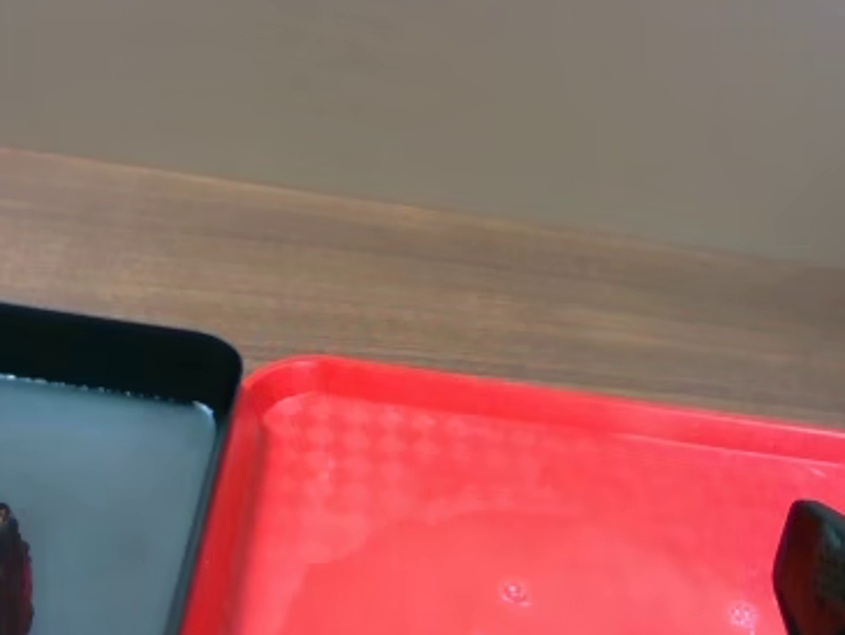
**Question:** In the photo, does the red tray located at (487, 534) appear to the left of the hand?
**Answer:** No

**Question:** How far forward along the gripper's pointing direction does the red tray sit relative to the gripper's fingertips?
**Answer:** Roughly 0.173 m ahead of the tips.

